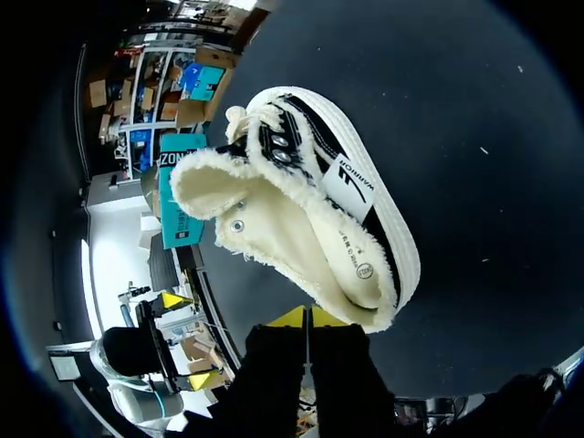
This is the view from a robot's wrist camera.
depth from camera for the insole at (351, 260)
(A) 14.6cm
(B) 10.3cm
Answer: A
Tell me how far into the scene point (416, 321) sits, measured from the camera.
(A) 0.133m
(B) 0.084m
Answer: A
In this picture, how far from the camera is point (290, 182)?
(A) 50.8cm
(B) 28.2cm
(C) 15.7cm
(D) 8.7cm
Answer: D
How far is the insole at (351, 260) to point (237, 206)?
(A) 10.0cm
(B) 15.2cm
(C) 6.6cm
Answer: A
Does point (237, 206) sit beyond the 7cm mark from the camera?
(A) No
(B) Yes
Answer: B
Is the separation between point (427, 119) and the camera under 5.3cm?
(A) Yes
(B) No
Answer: B
